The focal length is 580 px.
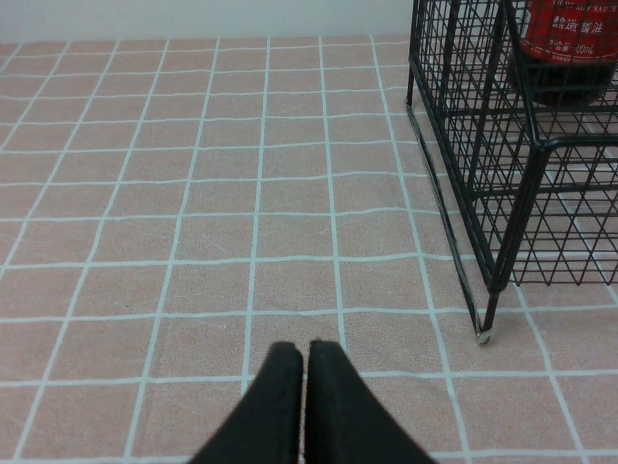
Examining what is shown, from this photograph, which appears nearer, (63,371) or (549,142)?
(549,142)

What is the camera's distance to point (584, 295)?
31.6 cm

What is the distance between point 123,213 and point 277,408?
30.4 cm

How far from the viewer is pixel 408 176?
397 mm

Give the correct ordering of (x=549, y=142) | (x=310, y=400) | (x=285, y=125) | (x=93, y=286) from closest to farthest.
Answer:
1. (x=310, y=400)
2. (x=549, y=142)
3. (x=93, y=286)
4. (x=285, y=125)

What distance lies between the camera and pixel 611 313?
1.004ft

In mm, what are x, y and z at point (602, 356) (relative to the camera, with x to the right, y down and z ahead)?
(142, 60, 286)

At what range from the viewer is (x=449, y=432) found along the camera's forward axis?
25.5cm

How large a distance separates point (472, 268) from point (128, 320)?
190 mm

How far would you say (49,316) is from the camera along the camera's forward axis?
30.2cm

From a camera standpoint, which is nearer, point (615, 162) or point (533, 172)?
point (533, 172)

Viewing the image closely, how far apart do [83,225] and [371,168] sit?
0.634 ft

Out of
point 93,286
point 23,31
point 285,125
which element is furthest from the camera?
point 23,31

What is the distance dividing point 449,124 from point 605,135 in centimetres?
17.4

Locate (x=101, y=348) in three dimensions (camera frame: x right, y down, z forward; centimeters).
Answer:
(-10.3, 5.8, 28.6)

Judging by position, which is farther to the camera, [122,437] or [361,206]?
[361,206]

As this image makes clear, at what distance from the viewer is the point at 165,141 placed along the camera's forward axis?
0.432 m

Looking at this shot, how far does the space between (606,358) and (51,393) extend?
26.4 cm

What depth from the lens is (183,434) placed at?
0.829ft

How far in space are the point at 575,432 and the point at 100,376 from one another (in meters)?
0.217

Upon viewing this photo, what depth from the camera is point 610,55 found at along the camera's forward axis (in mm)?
397

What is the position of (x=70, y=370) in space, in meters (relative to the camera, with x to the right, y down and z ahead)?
(-0.115, 0.066, 0.277)

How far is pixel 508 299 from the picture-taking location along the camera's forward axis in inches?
12.34
